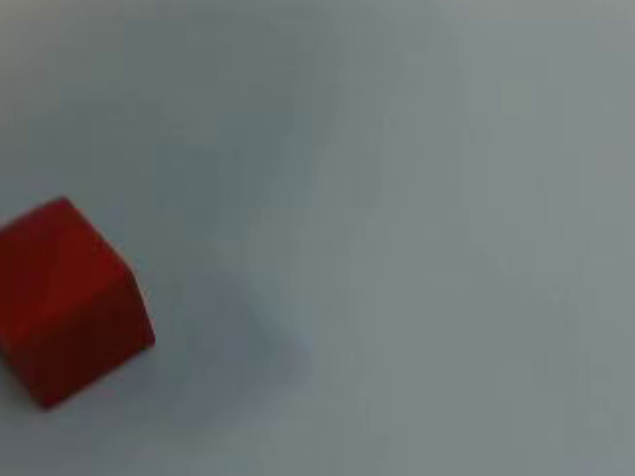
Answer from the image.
Estimate the real-world distance between the spot at pixel 229,89 and the cube seen at 52,299.
Answer: 168 mm.
Less than 310 mm from the camera: is that where the spot at pixel 229,89 is?
Answer: No.
The cube seen at 52,299 vs the spot at pixel 203,38: is the first one nearer the camera?
Answer: Yes.
Does the spot at pixel 521,345 fall at a range of less than 900 mm from the camera?
Answer: Yes.
Estimate the distance between the camera and the spot at pixel 345,193.
Answer: 506 mm.
Please tell me the depth of the spot at pixel 177,331 as seen from the camera.
Answer: 467 mm.
